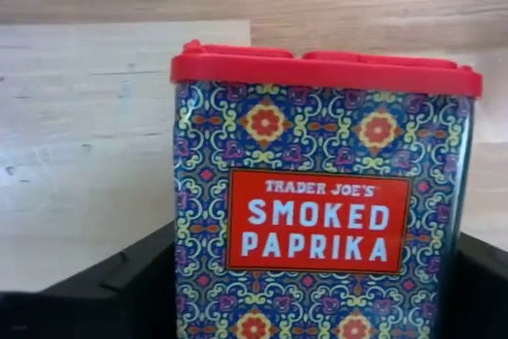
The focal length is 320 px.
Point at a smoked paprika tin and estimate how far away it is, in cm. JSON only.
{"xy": [323, 136], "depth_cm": 6.1}
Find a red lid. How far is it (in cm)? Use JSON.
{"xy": [207, 62], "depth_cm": 5.9}
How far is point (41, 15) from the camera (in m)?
0.092
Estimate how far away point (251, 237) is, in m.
0.064
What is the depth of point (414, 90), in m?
0.060
